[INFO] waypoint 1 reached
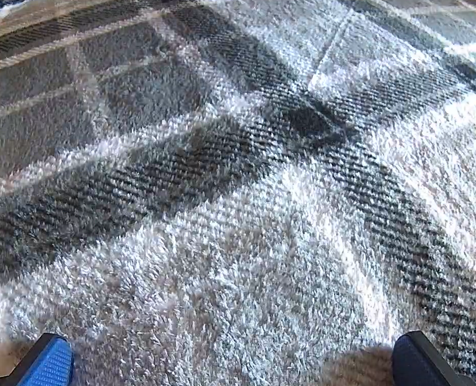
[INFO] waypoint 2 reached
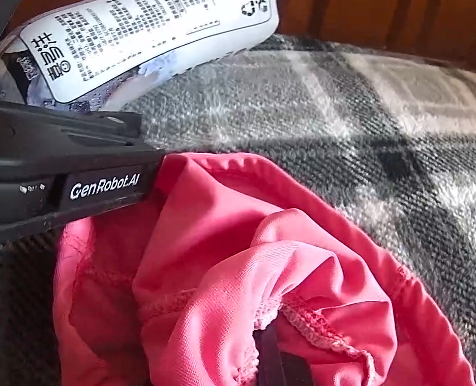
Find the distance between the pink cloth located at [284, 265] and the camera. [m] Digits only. 0.083
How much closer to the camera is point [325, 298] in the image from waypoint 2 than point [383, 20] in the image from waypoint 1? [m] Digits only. 0.165
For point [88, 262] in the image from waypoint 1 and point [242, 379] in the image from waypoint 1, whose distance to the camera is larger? point [88, 262] in the image from waypoint 1
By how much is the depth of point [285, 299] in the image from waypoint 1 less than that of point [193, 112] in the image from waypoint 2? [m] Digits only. 0.068
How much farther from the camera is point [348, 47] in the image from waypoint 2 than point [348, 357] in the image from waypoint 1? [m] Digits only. 0.162
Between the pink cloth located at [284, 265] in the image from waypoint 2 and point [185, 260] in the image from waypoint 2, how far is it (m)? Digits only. 0.023
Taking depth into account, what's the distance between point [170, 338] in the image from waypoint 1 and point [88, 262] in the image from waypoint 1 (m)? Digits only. 0.040
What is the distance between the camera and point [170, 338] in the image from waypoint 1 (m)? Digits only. 0.102
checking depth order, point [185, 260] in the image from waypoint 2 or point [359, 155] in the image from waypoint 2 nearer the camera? point [185, 260] in the image from waypoint 2
